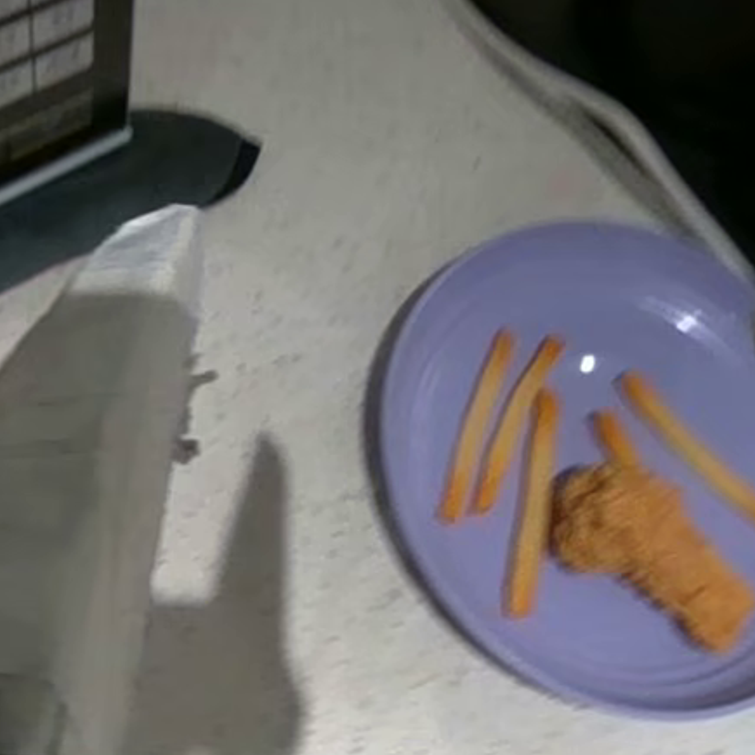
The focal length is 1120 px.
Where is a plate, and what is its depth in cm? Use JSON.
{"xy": [599, 285], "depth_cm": 42.3}
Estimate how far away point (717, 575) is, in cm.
37.7
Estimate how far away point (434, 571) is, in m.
0.361
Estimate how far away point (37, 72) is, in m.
0.333
